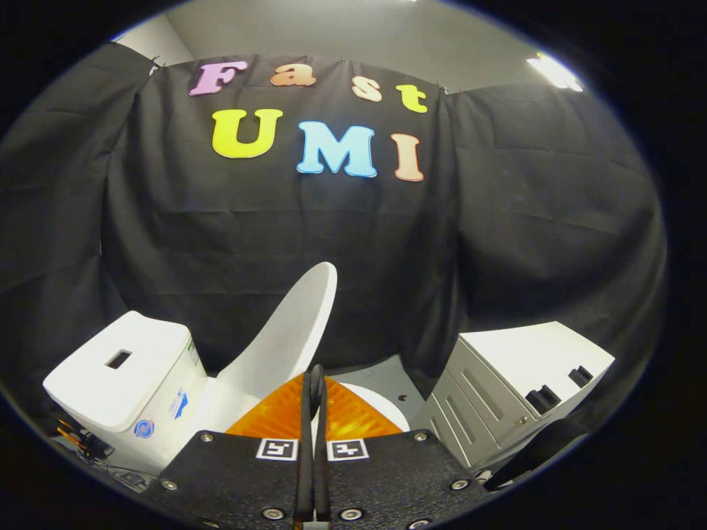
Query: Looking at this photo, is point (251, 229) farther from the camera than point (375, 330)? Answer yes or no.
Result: no
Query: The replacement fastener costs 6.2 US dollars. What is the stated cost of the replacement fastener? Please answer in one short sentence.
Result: The replacement fastener costs 6.2 US dollars.
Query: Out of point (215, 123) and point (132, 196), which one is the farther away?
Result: point (215, 123)
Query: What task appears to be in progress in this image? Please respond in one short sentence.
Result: A gripper appears to be approaching a white toilet with its lid raised, possibly to manipulate the lid or seat.
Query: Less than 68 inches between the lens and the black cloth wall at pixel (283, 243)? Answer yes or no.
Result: yes
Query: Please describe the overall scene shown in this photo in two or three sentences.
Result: The wide-angle view shows a gripper with orange fingers and square black-and-white markers in front of a white toilet with a raised lid. A white stool-like object stands to the left, and a light-coloured drawer cabinet stands to the right. Behind them hangs a black fabric backdrop decorated with colourful letters.
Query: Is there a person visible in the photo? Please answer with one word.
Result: No
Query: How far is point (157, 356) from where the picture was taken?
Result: 11 inches
